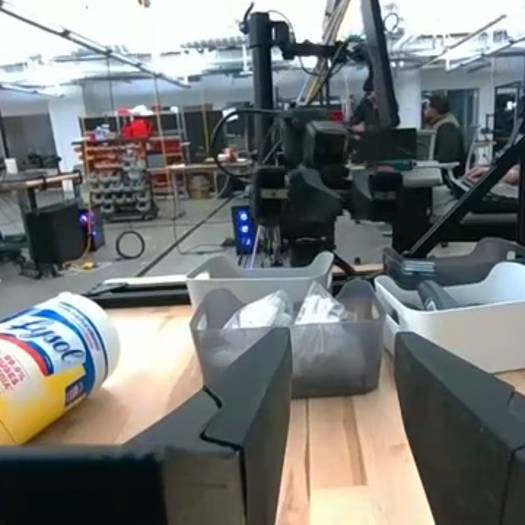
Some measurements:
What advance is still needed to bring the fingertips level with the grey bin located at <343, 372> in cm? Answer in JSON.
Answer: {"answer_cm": 24.2}
